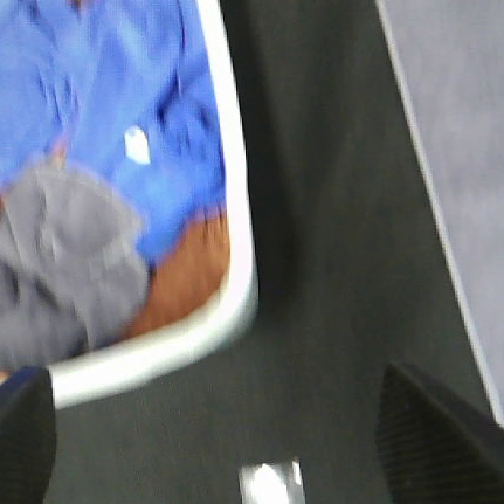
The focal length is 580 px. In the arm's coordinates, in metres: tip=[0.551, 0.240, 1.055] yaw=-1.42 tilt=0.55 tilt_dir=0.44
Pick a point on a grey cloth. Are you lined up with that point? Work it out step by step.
Grey cloth: pixel (43, 263)
Spot straight below the gripper: (278, 368)
Error right in the picture ≈ -0.165 m
Error up in the picture ≈ 0.072 m
Picture right, in the arm's axes = (cos(yaw), sin(yaw)) = (cos(-1.42), sin(-1.42)) = (0.150, -0.989)
Picture up, in the arm's axes = (-sin(yaw), cos(yaw)) = (0.989, 0.150)
Move = error right × picture right + error up × picture up = -0.165 × (0.150, -0.989) + 0.072 × (0.989, 0.150) = (0.046, 0.174) m
New position = tip + move = (0.551, 0.240) + (0.046, 0.174) = (0.597, 0.414) m
Length of the move = √(0.046² + 0.174²) = 0.180 m
Lined up (within 0.02 m)? 0.180 ≥ 0.02, so no
